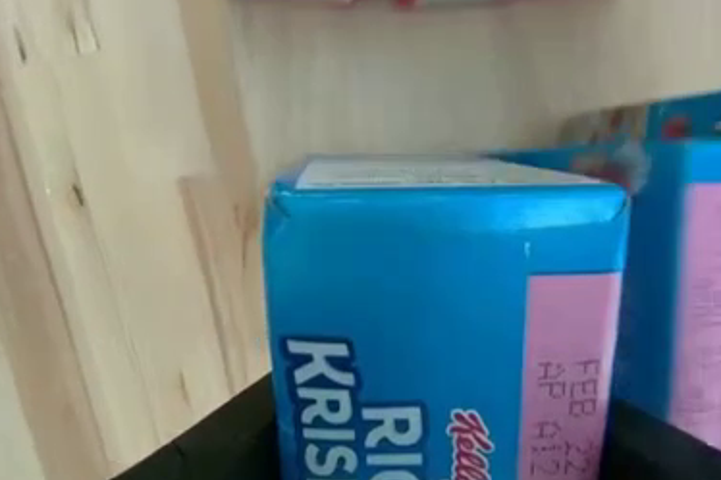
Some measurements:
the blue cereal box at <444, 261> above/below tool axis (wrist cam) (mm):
35 up
